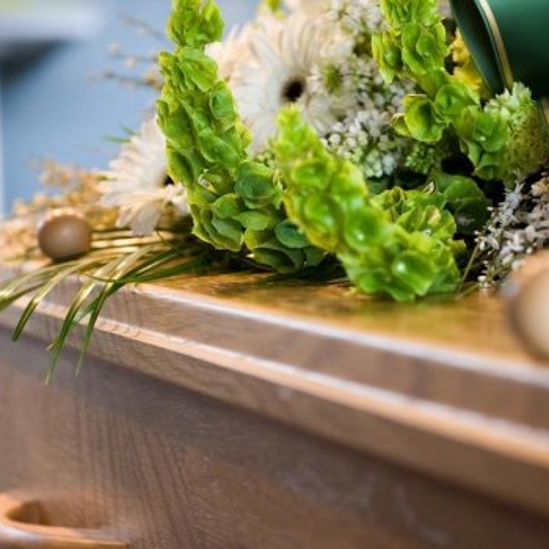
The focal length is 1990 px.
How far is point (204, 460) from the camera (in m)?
1.010
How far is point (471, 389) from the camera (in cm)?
77.8
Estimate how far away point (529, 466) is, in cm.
74.8
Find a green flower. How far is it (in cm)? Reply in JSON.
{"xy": [364, 221], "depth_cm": 92.5}
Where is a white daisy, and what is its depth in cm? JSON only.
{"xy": [286, 72], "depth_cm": 117.5}
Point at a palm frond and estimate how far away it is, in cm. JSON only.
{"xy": [38, 287], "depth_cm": 117.3}
